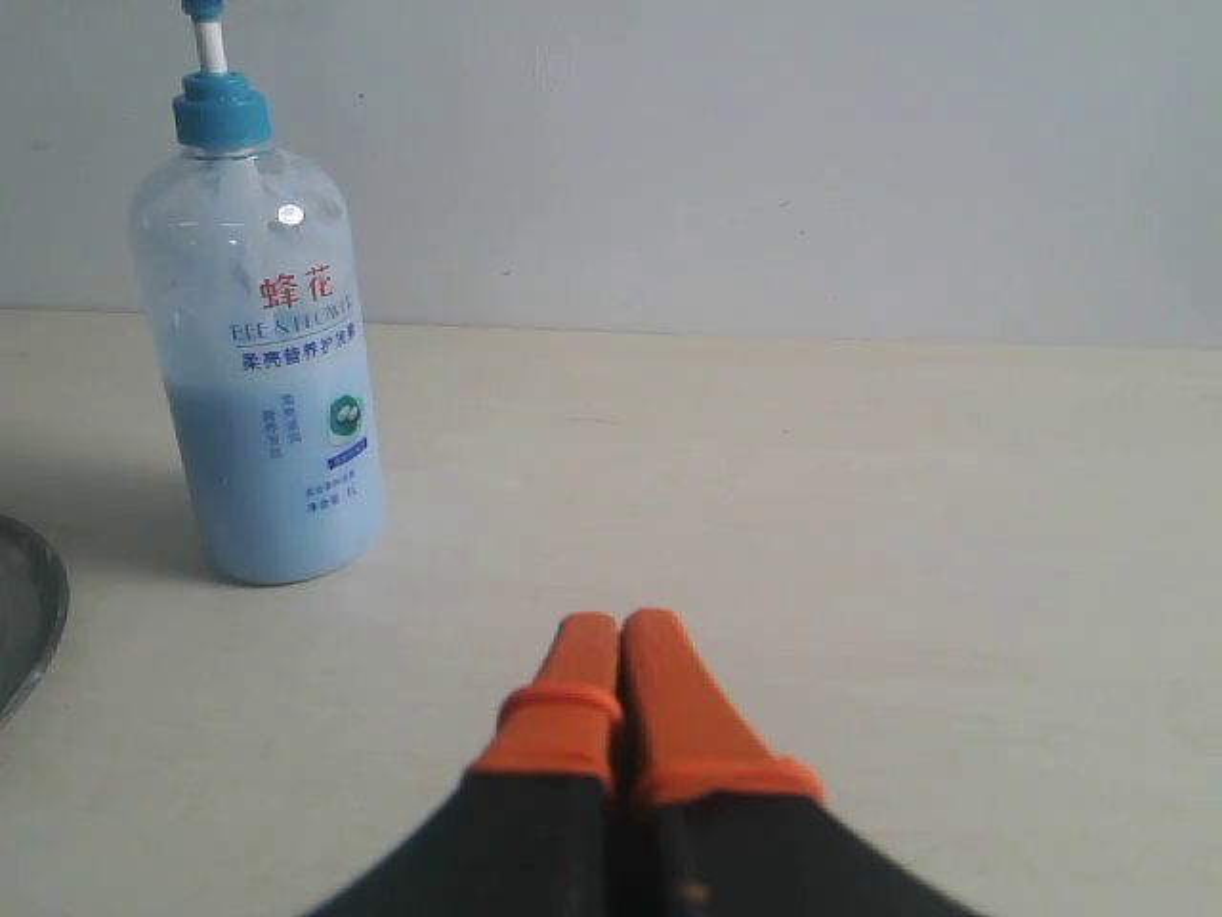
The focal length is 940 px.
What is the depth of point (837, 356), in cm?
66.9
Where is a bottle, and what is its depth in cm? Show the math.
Position in the image: (239, 224)
Opposite edges: (148, 306), (352, 272)
Size in the image = √((352 - 148)² + (306 - 272)²) = 207 px
Real size ≈ 8.2 cm
Depth = focal length × real size / size in the image = 940 × 8.2 / 207 = 37.2 cm
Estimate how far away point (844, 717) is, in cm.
37.4
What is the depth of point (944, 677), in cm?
39.4
